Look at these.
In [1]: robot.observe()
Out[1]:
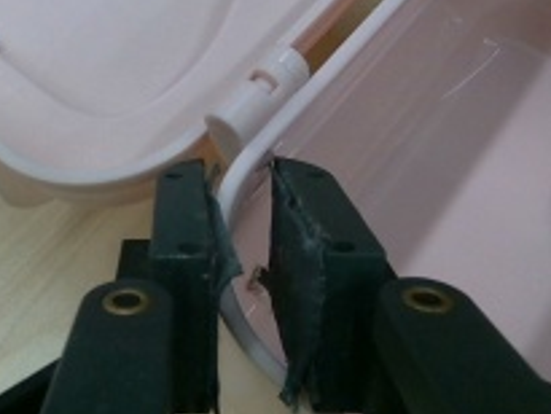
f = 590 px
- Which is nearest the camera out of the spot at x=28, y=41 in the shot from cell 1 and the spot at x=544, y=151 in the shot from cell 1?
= spot at x=28, y=41 in the shot from cell 1
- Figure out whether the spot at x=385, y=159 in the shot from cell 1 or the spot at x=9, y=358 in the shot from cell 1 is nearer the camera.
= spot at x=9, y=358 in the shot from cell 1
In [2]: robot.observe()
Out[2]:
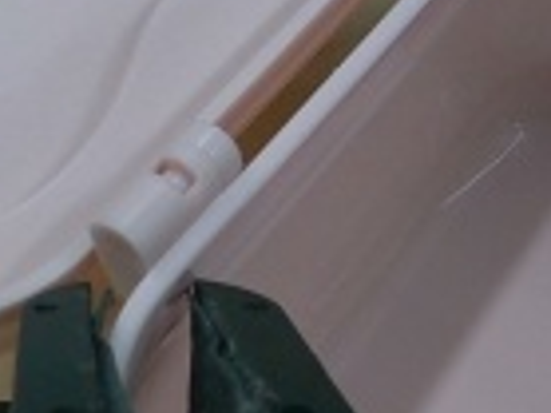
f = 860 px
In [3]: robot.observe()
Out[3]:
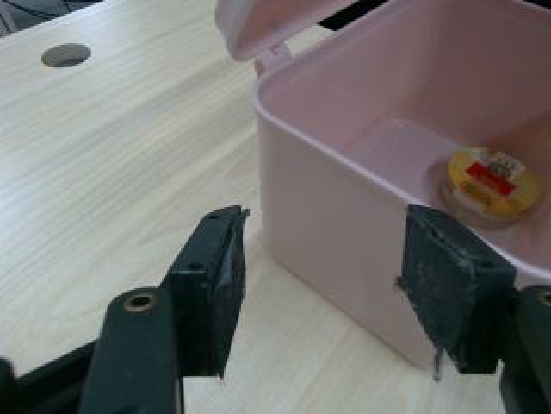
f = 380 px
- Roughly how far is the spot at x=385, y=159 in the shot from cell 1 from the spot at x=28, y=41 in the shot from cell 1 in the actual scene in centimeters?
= 14.9
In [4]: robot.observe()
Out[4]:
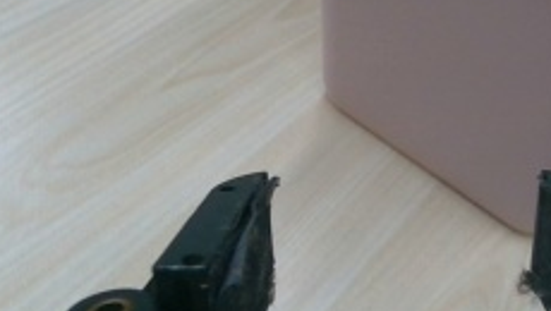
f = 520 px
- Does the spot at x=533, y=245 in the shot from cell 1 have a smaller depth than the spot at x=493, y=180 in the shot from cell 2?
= Yes
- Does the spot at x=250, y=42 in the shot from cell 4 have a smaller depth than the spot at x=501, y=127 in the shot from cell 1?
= No
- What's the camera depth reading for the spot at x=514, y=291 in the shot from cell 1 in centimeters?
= 23.9
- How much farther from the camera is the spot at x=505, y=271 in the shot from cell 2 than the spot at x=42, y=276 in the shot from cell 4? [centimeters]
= 3.7
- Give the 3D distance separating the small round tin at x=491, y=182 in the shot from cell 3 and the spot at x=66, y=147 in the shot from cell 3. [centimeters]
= 36.1
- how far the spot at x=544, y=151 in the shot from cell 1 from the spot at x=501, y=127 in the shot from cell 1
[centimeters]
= 2.0
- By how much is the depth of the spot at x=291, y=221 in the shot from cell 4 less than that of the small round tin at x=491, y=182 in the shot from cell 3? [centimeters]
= 5.4
